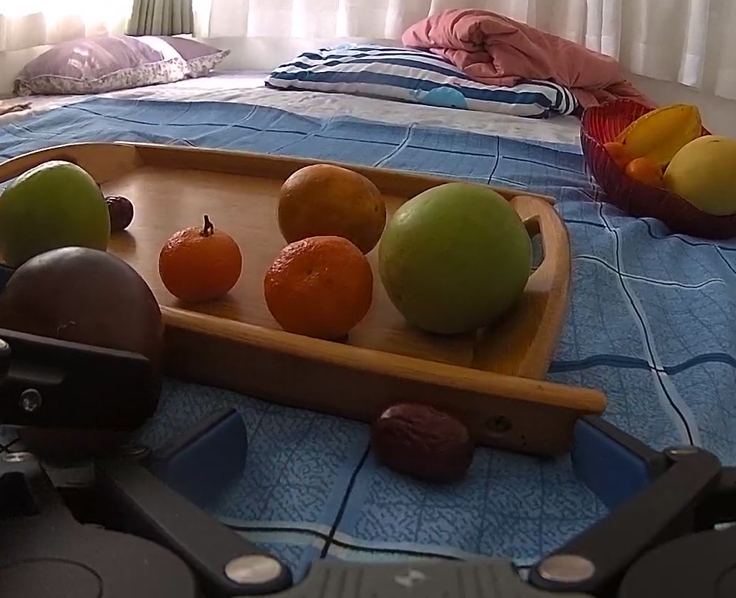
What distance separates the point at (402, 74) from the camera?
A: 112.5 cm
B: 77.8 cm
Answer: A: 112.5 cm
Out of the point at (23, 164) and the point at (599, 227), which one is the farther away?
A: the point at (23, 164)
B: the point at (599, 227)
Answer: B: the point at (599, 227)
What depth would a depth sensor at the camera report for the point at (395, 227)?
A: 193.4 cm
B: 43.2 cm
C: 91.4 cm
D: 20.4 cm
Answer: D: 20.4 cm
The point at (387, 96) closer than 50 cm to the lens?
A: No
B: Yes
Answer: A: No
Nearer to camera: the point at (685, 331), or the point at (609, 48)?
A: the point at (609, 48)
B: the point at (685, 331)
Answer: B: the point at (685, 331)
